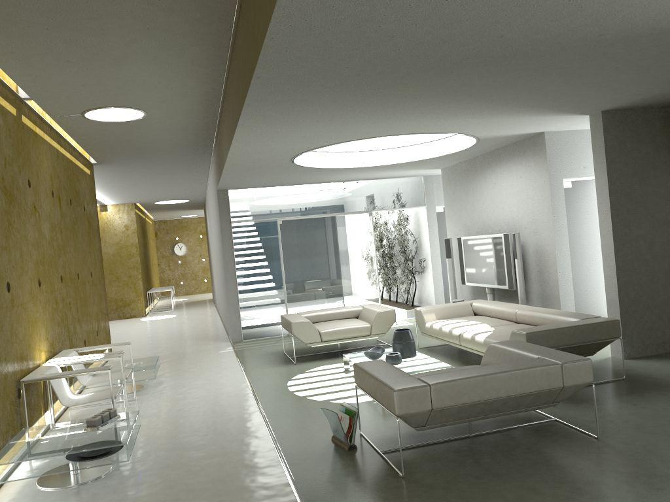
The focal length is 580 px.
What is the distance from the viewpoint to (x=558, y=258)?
23.9 ft

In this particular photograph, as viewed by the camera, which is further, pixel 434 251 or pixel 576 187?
pixel 434 251

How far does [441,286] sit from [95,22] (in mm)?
8313

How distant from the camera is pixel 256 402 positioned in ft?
19.6

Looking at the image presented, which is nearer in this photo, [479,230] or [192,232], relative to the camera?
[479,230]

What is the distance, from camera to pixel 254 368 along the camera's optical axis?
7708 millimetres

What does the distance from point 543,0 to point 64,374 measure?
4.54m

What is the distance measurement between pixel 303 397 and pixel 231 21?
367 cm

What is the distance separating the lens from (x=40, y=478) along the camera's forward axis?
4.35 metres

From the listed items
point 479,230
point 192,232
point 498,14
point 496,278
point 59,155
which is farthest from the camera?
point 192,232

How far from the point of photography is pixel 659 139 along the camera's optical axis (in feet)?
21.1

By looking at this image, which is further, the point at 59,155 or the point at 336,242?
the point at 336,242

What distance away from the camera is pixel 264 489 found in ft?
12.4

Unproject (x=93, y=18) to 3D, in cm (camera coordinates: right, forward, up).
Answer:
(-171, 411, 165)

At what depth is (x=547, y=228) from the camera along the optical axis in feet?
24.3

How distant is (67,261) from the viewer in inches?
285

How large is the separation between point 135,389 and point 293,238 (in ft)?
14.9

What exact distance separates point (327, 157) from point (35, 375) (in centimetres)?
506

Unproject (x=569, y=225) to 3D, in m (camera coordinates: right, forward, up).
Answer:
(3.04, 7.53, 0.34)

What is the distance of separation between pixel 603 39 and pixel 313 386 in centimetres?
438

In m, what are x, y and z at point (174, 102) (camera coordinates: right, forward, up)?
(-1.79, 6.48, 1.66)

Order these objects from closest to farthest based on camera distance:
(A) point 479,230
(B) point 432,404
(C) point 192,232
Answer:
(B) point 432,404 < (A) point 479,230 < (C) point 192,232

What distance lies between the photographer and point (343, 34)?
10.6ft
